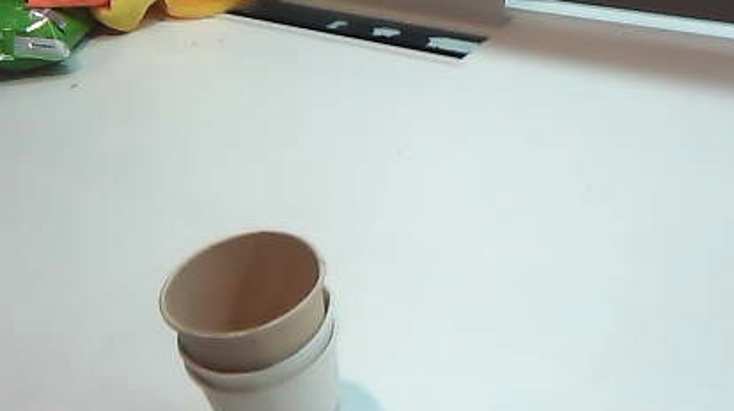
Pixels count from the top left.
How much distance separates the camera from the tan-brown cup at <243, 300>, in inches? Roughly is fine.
16 in

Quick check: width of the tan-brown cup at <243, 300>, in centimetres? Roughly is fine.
7 cm

